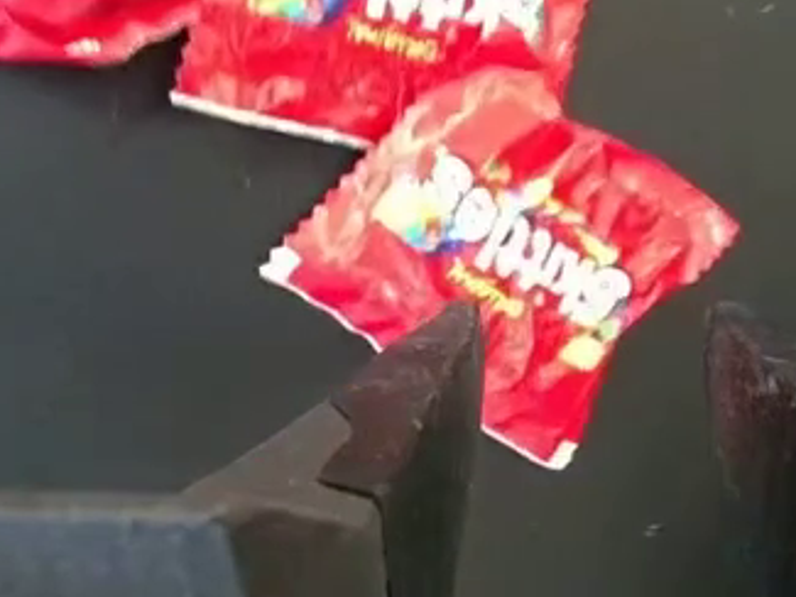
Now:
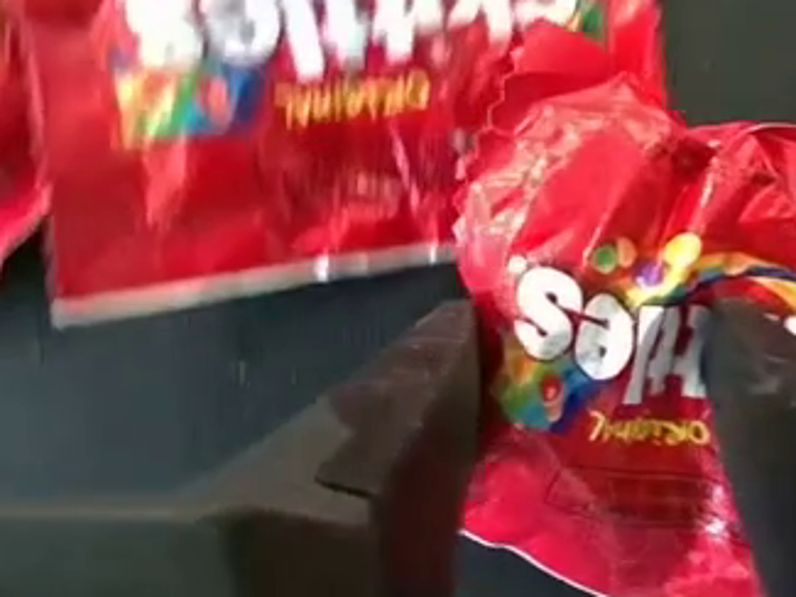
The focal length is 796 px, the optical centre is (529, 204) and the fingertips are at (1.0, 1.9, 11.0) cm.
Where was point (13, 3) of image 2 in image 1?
out of view
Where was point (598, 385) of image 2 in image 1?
[463, 243]
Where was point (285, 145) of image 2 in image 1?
[342, 50]
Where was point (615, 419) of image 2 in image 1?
[468, 271]
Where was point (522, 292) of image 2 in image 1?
[437, 166]
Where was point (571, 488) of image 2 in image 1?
[425, 299]
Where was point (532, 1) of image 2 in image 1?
[511, 26]
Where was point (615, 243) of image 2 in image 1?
[502, 164]
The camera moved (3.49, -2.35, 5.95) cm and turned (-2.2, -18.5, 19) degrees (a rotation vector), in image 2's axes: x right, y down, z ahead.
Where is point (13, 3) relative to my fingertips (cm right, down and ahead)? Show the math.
Match in image 1: out of view, so can't triangulate
Depth ≈ 9.1 cm
Right of the camera = (x - centre x) · depth / focal length = (13 - 529) · 9.1 / 796 = -5.9 cm
Down from the camera = (y - centre y) · depth / focal length = (3 - 204) · 9.1 / 796 = -2.3 cm
From the fingertips = (right, down, depth) - fingertips = (-5.9, -2.3, 9.1) - (1.0, 1.9, 11.0) = (-6.9, -4.2, -1.9) cm
Between the fingers? no
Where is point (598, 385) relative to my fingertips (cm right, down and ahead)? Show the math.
Match in image 1: (463, 243)
Lens distortion: small
With the camera's turn undone = (463, 243) rotated by (2.2, 18.5, -19) degrees = (731, 190)
Parallax in y = 190 - 385 = -195 px
Pixels from centre = 190 - 204 = -14 px
Depth = (focal length · move down - pixels from centre · move ahead) / parallax = (796 · (-2.35) - (-14) · 5.95) / (-195) = (-1870.6 - (-83.3)) / (-195) = -1787.3 / (-195) = 9.2 cm
Right of the camera = (x - centre x) · depth / focal length = (598 - 529) · 9.2 / 796 = 0.8 cm
Down from the camera = (y - centre y) · depth / focal length = (385 - 204) · 9.2 / 796 = 2.1 cm
From the fingertips = (right, down, depth) - fingertips = (0.8, 2.1, 9.2) - (1.0, 1.9, 11.0) = (-0.2, 0.2, -1.8) cm
Between the fingers? yes
